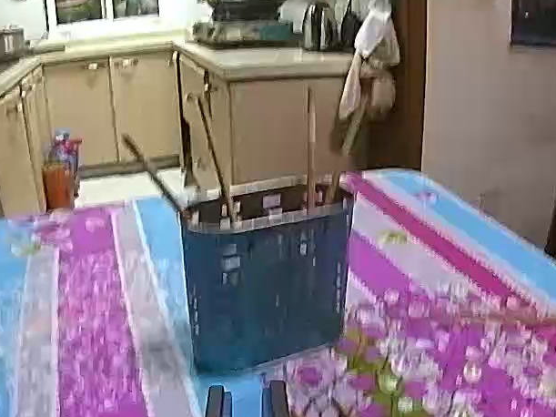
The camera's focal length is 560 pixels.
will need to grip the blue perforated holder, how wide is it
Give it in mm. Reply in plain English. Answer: Close to 140 mm.
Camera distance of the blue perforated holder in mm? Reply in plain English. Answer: Around 455 mm.
